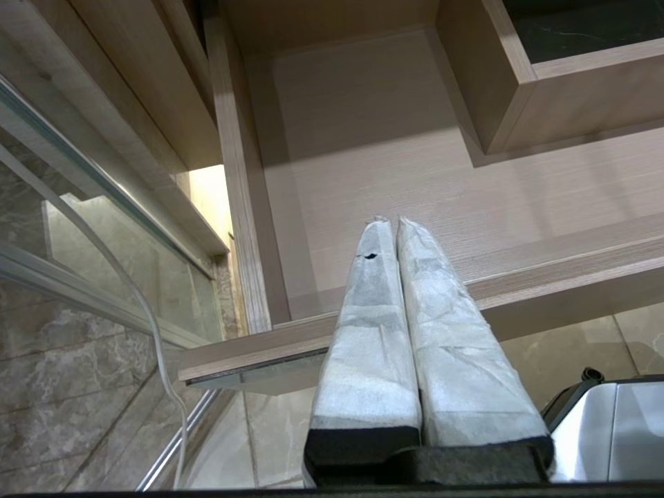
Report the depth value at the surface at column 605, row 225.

17.7 inches.

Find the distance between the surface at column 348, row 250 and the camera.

18.0 inches.

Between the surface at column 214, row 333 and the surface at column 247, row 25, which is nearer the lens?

The surface at column 247, row 25.

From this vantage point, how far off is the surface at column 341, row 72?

20.9 inches.

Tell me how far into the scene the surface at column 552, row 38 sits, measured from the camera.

22.4 inches.

